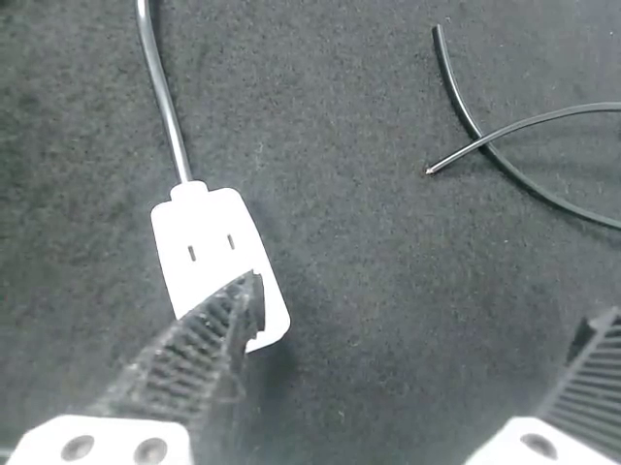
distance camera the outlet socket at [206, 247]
12.7 cm
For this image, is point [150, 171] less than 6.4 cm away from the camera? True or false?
False
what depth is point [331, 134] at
17.2 cm
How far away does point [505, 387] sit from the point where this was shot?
15.9 cm
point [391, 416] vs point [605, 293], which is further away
Point [605, 293]
